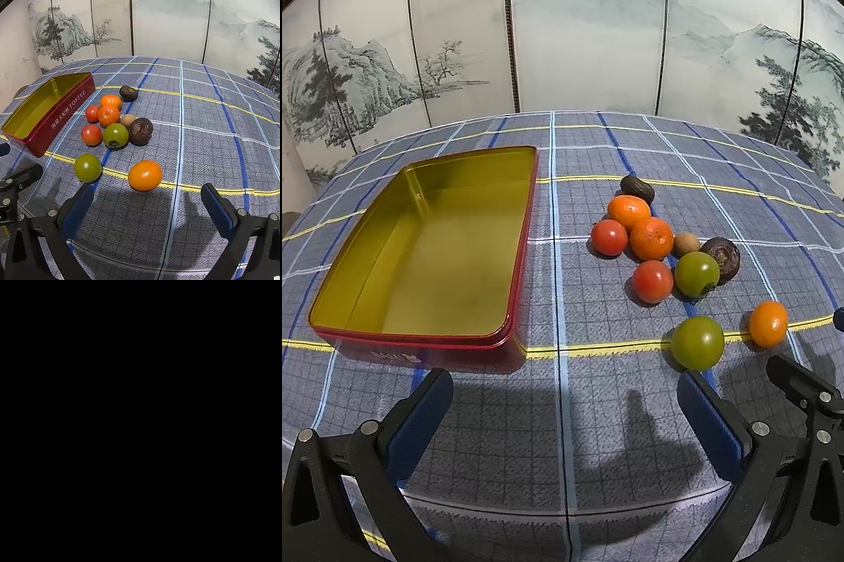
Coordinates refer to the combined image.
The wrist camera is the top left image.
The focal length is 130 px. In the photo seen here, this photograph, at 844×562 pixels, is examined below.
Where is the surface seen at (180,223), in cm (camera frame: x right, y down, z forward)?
(4.5, 9.5, 12.4)

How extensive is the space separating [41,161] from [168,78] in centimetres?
37.6

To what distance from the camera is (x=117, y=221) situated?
12.9cm

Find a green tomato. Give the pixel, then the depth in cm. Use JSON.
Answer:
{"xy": [87, 167], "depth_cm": 14.4}

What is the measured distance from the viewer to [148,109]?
25.3 cm

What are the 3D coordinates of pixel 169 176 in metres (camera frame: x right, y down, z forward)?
(0.038, 0.047, 0.164)

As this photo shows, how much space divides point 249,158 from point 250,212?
0.10 meters

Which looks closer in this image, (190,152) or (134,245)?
(134,245)

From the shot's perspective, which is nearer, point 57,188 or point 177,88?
point 57,188

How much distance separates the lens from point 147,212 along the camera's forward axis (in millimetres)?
136

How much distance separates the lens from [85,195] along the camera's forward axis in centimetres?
8.6

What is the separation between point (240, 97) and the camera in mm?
298

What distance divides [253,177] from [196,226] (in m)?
0.13

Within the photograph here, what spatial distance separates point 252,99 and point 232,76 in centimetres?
19.4

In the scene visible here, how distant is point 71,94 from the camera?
23.9 centimetres

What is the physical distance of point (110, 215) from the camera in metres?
0.13

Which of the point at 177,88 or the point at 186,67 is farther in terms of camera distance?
the point at 186,67

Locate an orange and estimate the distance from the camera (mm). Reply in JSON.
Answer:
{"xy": [145, 175], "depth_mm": 137}

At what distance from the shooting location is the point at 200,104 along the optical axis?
0.870 feet
